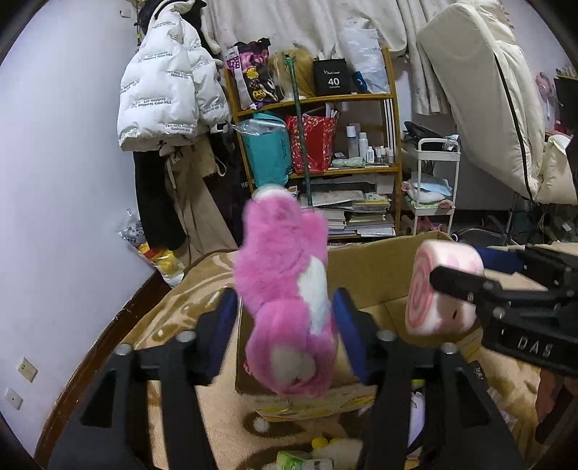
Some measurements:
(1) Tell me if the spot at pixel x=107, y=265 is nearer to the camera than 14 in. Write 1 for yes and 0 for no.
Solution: 0
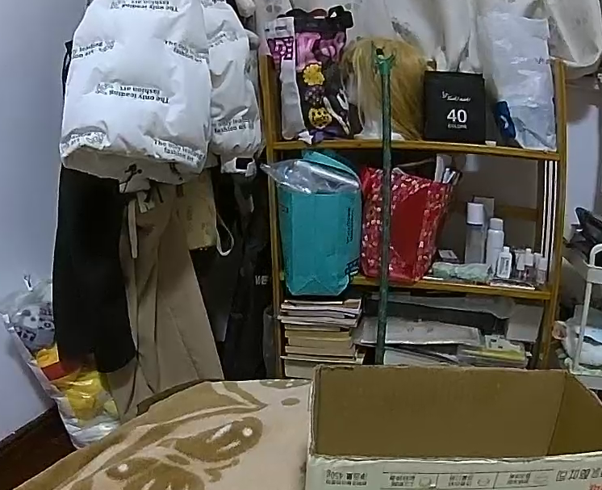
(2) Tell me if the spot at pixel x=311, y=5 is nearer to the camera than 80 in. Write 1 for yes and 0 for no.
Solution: 1
